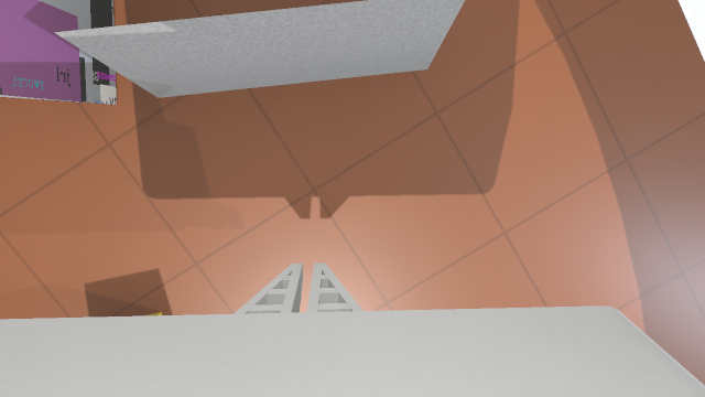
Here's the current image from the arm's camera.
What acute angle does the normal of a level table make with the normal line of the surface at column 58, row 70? About 90 degrees.
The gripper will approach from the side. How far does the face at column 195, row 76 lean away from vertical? About 13 degrees.
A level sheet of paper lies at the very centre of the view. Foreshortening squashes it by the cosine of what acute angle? About 10 degrees.
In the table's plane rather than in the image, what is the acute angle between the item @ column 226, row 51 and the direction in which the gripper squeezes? About 6 degrees.
